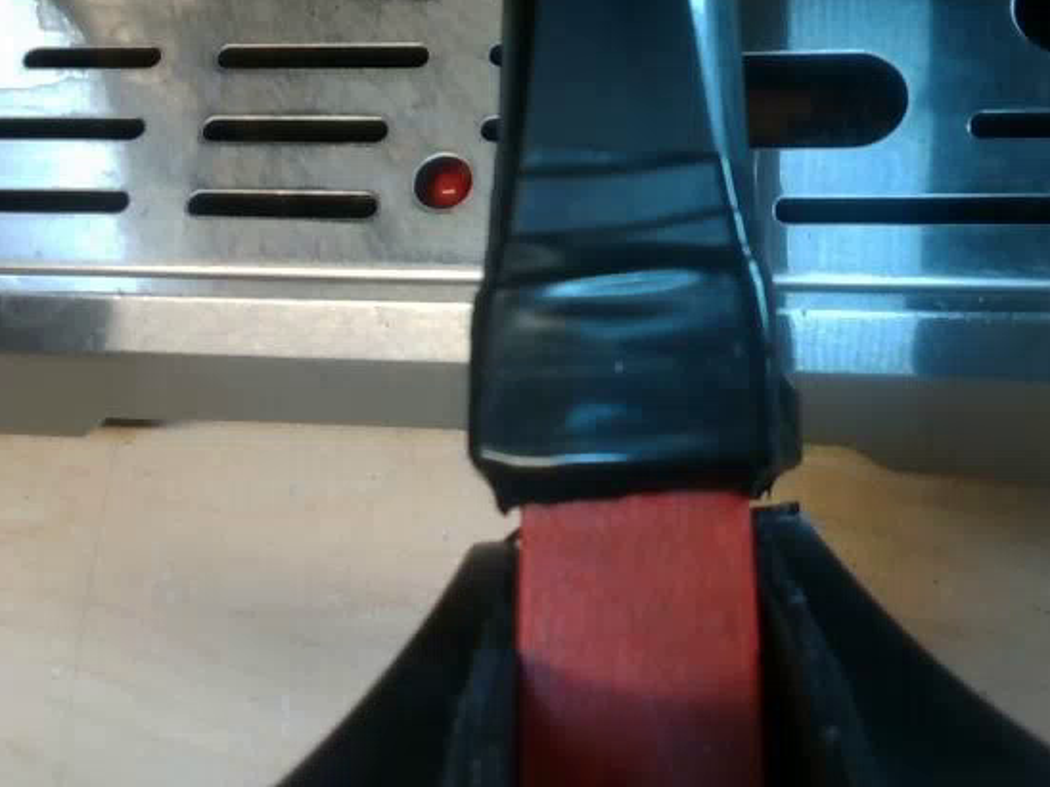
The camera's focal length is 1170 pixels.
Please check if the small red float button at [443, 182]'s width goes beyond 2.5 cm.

No

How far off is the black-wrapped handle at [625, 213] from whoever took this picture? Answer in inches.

Roughly 4.4 in.

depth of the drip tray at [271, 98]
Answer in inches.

About 9.0 in.

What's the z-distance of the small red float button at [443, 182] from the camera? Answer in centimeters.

Somewhere near 21.8 cm.

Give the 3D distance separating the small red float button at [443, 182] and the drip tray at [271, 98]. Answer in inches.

1.6 in or so.

